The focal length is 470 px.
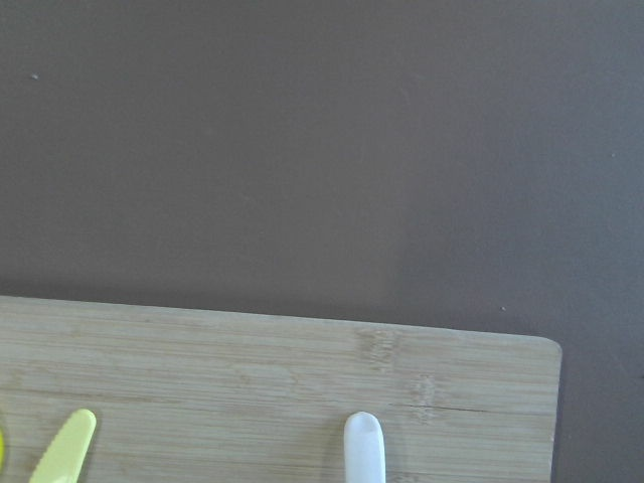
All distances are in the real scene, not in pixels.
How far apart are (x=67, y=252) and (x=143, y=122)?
0.071 m

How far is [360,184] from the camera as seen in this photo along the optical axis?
8.99 inches

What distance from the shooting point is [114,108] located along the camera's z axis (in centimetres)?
22.2

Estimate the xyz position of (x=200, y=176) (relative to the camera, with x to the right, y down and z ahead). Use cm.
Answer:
(-5.8, -3.2, 22.4)

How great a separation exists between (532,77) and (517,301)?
11.2 centimetres

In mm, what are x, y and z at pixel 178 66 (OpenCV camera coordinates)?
(-69, -85, 223)

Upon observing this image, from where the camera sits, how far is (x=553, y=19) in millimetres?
233

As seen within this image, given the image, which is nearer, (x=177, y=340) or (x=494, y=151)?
(x=177, y=340)

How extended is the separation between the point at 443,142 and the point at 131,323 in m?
0.169

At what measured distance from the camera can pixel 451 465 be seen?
214 mm

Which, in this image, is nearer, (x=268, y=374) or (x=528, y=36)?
(x=268, y=374)

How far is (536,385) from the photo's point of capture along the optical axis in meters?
0.217

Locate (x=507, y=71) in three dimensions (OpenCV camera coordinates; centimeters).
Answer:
(9.2, -8.6, 23.2)

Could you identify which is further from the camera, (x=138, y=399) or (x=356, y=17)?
(x=356, y=17)

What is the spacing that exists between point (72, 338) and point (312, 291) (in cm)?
10.8

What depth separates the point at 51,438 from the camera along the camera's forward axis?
203 mm

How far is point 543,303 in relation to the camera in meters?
0.234

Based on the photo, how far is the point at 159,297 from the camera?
0.730 feet

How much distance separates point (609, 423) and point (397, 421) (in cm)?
11.4

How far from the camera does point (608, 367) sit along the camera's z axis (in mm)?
236

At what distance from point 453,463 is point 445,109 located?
0.550ft
